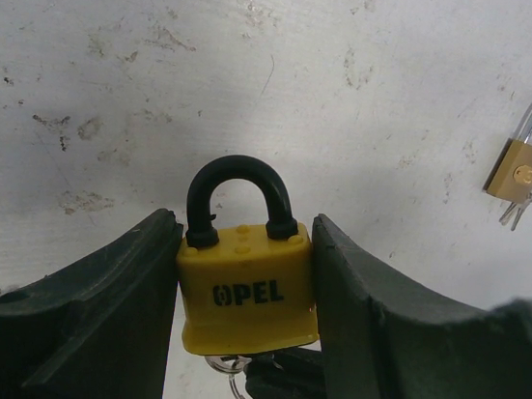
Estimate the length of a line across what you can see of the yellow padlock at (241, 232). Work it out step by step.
Actual size ≈ 6.3 cm
Edges: (236, 156), (251, 353)
Apparent size = sqrt((251 - 236)^2 + (353 - 156)^2) = 198 px
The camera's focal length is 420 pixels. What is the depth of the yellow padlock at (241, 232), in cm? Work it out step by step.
Depth = focal length * actual size / apparent size = 420 * 6.3 / 198 = 13.4 cm
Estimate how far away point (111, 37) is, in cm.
15.4
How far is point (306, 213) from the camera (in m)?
0.252
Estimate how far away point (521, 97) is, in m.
0.333
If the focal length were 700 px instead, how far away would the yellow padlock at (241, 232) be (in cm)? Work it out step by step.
Depth = focal length * actual size / apparent size = 700 * 6.3 / 198 = 22.3 cm
